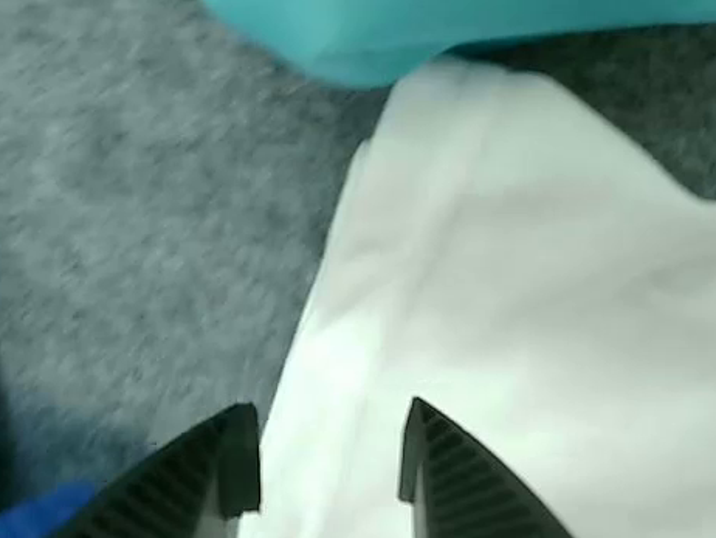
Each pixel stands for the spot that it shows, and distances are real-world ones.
Straight-line distance, the spot at (296,410) to the spot at (62,437): 6.1 cm.
Looking at the spot at (633,96) and the spot at (631,8), the one further back is the spot at (633,96).
Of the spot at (296,410) and the spot at (76,31), the camera is closer to the spot at (76,31).
The camera sees the spot at (594,455) at a depth of 17.1 cm.
Along the camera's viewing axis, the spot at (62,379) is 17.0 cm out.
Measured from the camera, the spot at (62,437) is 17.4 cm away.
